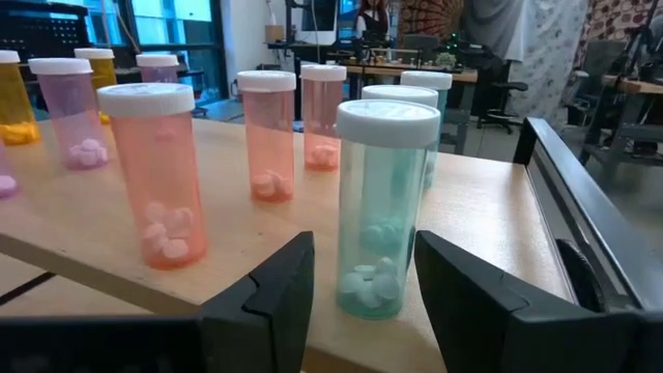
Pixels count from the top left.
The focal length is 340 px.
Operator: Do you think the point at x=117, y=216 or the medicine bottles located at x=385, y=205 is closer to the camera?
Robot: the medicine bottles located at x=385, y=205
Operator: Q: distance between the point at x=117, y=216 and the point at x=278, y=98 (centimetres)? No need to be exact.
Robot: 9 cm
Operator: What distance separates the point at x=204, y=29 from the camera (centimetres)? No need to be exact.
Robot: 447 cm
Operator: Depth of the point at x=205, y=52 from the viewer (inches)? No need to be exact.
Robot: 179 in
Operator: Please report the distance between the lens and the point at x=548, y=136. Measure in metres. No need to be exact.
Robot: 0.18 m
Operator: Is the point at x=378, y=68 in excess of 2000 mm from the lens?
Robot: yes
